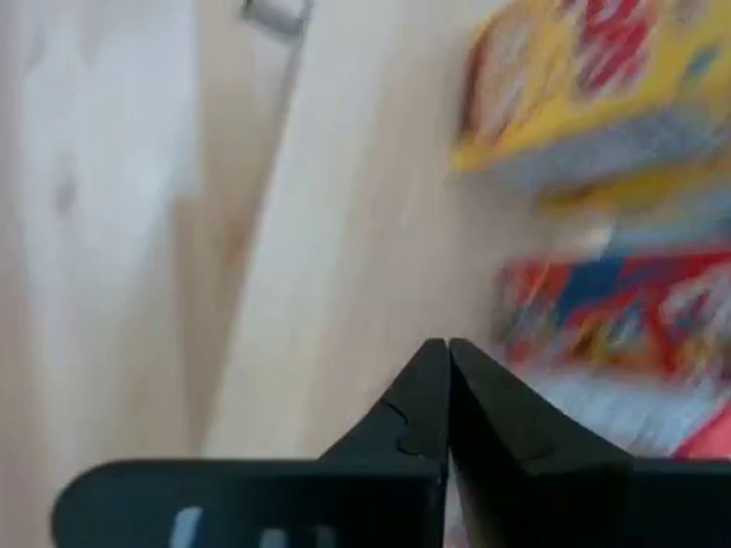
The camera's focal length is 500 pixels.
1. What's the distance from my viewpoint to point (213, 194) in cm?
30.8 centimetres
2. What's the distance from my viewpoint to point (486, 518) in cm?
7.2 centimetres
3. What's the distance from my viewpoint to point (584, 279) in cm?
18.6 centimetres
4. What's the distance from my viewpoint to point (328, 393) in cm?
18.4 centimetres
